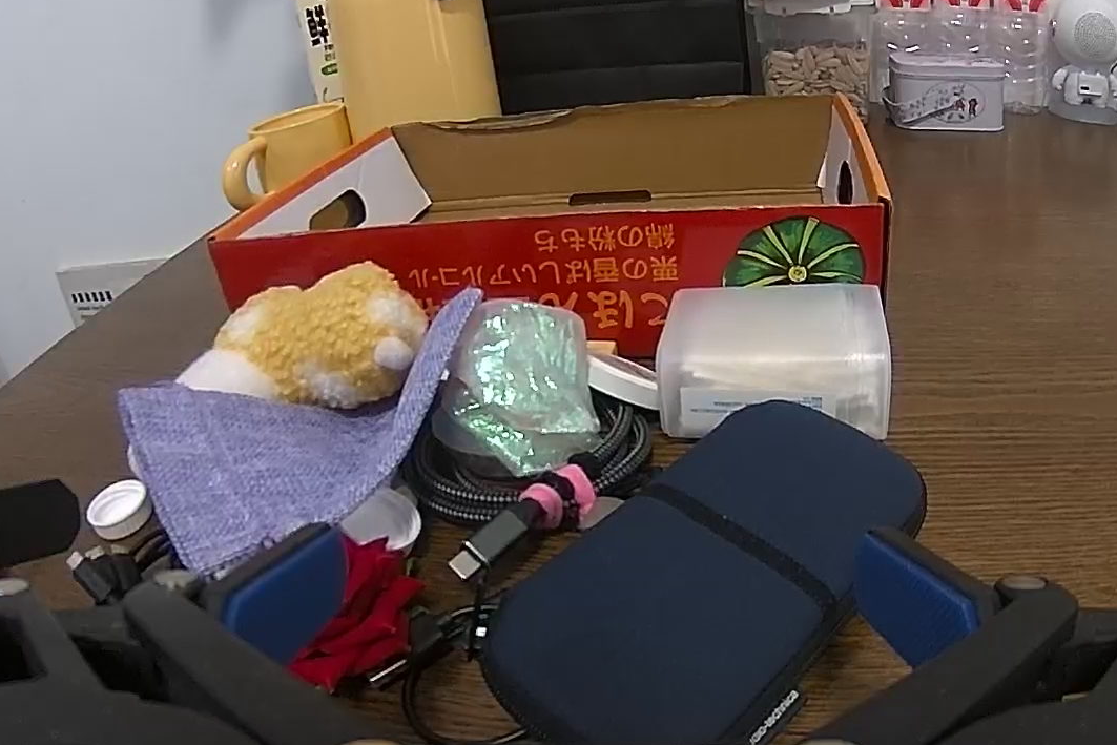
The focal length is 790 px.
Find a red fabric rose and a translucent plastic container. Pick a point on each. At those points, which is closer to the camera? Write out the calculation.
Red fabric rose: at (366, 615), depth ≈ 21.1 cm
Translucent plastic container: at (776, 357), depth ≈ 26.9 cm
Depths: 21.1 < 26.9
Answer: red fabric rose
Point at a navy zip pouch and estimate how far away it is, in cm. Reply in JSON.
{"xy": [697, 578], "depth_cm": 19.3}
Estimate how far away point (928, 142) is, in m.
0.618
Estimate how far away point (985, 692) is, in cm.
6.4
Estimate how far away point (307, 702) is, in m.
0.063
